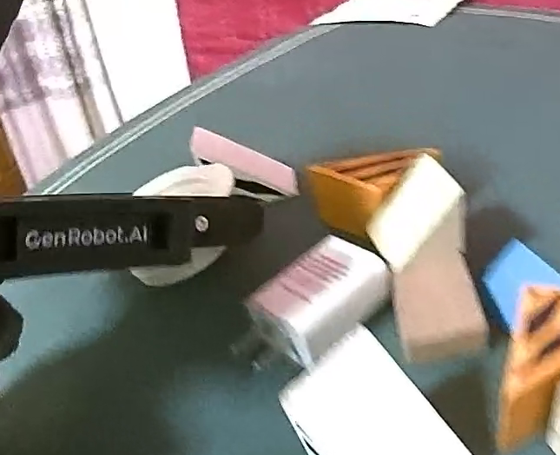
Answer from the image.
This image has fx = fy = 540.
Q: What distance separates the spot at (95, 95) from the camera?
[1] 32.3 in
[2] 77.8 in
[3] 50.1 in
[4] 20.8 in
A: [2] 77.8 in
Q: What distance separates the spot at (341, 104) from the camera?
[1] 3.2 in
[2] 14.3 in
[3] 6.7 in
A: [2] 14.3 in
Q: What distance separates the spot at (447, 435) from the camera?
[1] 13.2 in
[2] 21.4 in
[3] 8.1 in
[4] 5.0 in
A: [4] 5.0 in
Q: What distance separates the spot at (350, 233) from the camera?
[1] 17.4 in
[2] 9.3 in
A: [2] 9.3 in
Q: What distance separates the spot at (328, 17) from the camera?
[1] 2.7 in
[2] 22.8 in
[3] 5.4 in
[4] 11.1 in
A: [2] 22.8 in
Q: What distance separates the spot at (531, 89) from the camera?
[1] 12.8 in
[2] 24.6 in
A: [1] 12.8 in
